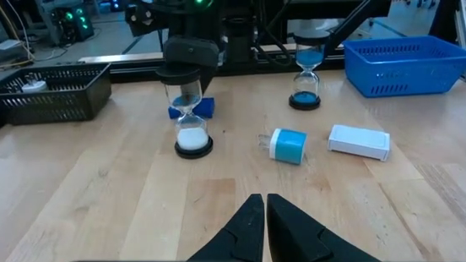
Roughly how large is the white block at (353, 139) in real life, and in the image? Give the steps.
Actual size: about 6.1 cm
Edges: (330, 135), (389, 147)
Apparent size = sqrt((389 - 330)^2 + (147 - 135)^2) = 60 px
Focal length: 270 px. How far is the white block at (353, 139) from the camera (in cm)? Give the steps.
Depth = focal length * actual size / apparent size = 270 * 6.1 / 60 = 27.4 cm
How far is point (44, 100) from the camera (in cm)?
37.5
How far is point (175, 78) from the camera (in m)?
0.261
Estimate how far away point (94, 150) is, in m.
0.341
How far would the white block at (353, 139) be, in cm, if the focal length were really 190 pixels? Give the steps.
Depth = focal length * actual size / apparent size = 190 * 6.1 / 60 = 19.3 cm
